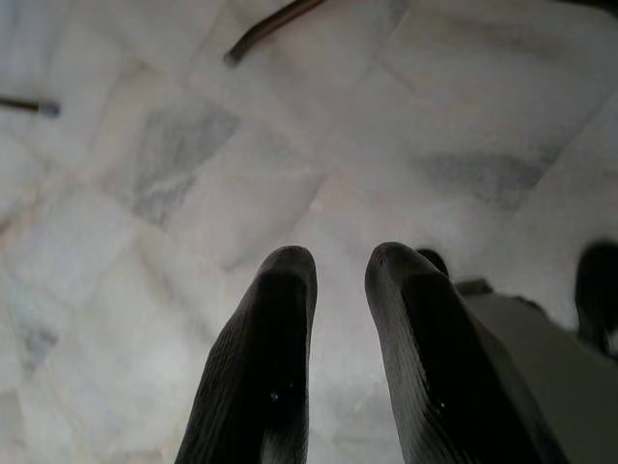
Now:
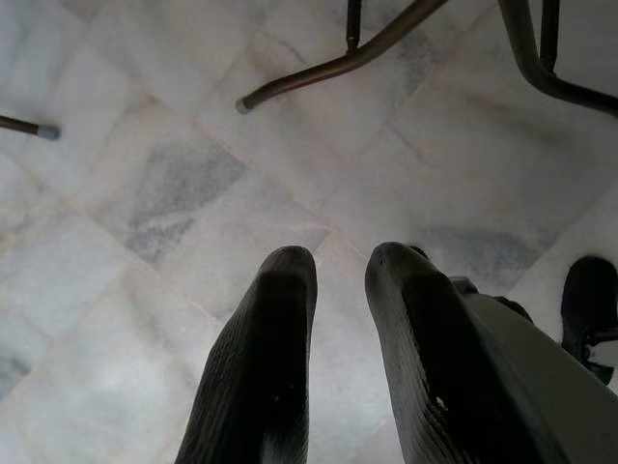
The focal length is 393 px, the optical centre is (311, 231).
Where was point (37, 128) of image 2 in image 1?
[37, 107]
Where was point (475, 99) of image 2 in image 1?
[463, 21]
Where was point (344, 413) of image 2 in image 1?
[359, 351]
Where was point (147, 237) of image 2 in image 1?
[152, 200]
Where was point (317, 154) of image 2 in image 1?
[308, 98]
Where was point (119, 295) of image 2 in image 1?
[131, 260]
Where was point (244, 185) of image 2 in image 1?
[240, 138]
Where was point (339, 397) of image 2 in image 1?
[352, 337]
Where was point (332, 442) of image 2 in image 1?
[350, 381]
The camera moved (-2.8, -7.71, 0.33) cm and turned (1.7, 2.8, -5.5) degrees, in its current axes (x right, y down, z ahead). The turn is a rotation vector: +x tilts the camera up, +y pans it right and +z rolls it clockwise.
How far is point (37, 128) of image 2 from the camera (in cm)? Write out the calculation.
Match in image 1: (37, 107)
Lens distortion: small
Corrected for the turn = (37, 107) rotated by (-1.7, -2.8, 5.5) degrees = (24, 88)
Disparity in y = 88 − 128 = -40 px
Pixels from centre = 88 − 231 = -143 px
Depth = (focal length × move down − pixels from centre × move ahead) / disparity = (393 × (-7.71) − (-143) × 0.33) / (-40) = (-3030.03 − (-47.19)) / (-40) = -2982.84 / (-40) = 74.6 cm
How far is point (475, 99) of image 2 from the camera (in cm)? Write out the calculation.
Match in image 1: (463, 21)
Lens distortion: small
Corrected for the turn = (463, 21) rotated by (-1.7, -2.8, 5.5) degrees = (457, 53)
Disparity in y = 53 − 99 = -46 px
Pixels from centre = 53 − 231 = -178 px
Depth = (focal length × move down − pixels from centre × move ahead) / disparity = (393 × (-7.71) − (-178) × 0.33) / (-46) = (-3030.03 − (-58.74)) / (-46) = -2971.29 / (-46) = 64.6 cm
